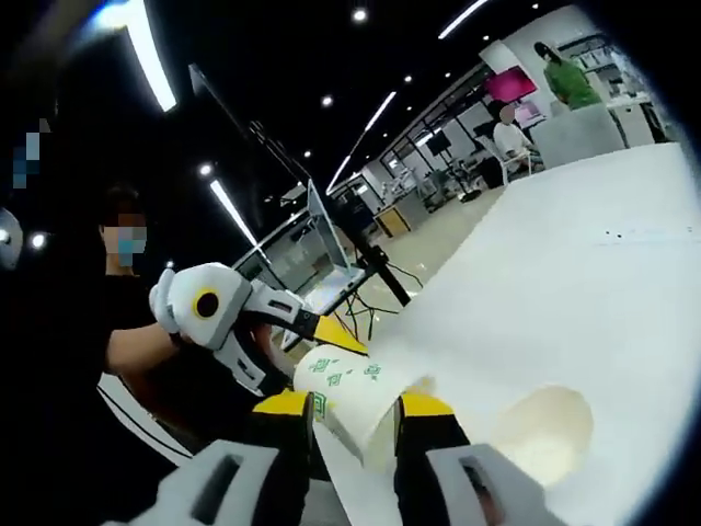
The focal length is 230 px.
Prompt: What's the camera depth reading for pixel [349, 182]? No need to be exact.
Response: The depth is 18 feet.

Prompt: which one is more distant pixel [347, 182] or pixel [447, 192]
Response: Probably pixel [347, 182].

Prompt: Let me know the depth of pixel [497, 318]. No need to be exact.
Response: 1 foot.

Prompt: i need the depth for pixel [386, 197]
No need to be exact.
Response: Close to 17 feet.

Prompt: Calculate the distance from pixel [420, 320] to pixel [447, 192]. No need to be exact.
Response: About 16 feet.

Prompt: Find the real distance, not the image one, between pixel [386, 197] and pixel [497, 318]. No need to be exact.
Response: That's roughly 17 feet.

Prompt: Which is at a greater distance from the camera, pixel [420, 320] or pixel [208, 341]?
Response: Pixel [420, 320], by depth.

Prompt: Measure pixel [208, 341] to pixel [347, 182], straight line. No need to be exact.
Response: About 19 feet.

